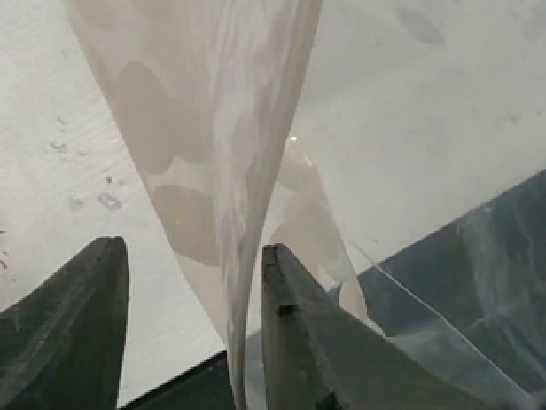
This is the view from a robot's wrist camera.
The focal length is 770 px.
1. The surface at (x=62, y=63) vs the surface at (x=59, y=357): how much deeper into the scene is the first?
A) 122 mm
B) 260 mm
B
2. the depth at the surface at (x=149, y=233)?
A) 395 mm
B) 626 mm
C) 992 mm
D) 250 mm
A
3. What depth would a depth sensor at the camera report for the surface at (x=112, y=116)?
A) 731 mm
B) 1439 mm
C) 372 mm
C
